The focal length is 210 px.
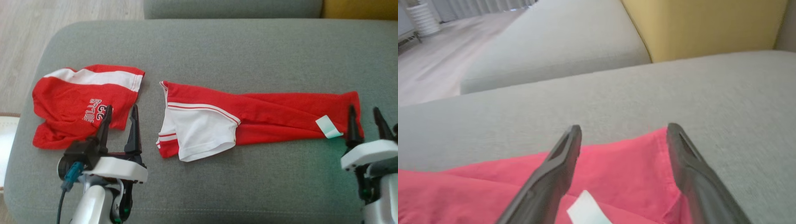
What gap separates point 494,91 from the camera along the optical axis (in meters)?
0.44

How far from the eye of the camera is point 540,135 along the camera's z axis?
0.912ft

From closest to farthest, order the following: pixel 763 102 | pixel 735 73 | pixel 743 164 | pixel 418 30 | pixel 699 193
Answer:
pixel 699 193
pixel 743 164
pixel 763 102
pixel 735 73
pixel 418 30

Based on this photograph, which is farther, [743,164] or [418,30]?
[418,30]

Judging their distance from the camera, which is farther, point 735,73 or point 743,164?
point 735,73

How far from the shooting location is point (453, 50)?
217.5 centimetres

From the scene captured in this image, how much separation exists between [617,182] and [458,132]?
26.0 centimetres

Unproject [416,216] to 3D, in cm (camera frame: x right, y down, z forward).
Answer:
(-15.8, 9.1, 19.5)

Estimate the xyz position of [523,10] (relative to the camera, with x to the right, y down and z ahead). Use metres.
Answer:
(-1.097, -1.537, 3.326)

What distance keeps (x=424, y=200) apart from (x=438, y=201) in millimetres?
15

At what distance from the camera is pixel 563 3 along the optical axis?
3.603ft

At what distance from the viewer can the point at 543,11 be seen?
3.295 feet

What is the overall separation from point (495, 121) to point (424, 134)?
0.372 feet

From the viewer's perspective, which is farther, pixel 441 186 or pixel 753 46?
pixel 753 46

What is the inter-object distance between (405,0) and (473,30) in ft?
3.29

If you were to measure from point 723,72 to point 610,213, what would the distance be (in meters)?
0.30

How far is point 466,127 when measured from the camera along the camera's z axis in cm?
33.0

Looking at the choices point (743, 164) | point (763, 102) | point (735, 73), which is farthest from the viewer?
point (735, 73)

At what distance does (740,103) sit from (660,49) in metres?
0.33

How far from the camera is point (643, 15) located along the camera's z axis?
628 mm

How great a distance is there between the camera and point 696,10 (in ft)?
1.45

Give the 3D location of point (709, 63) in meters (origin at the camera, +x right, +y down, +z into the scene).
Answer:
(0.212, -0.091, 0.377)

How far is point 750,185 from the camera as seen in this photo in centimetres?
17.4
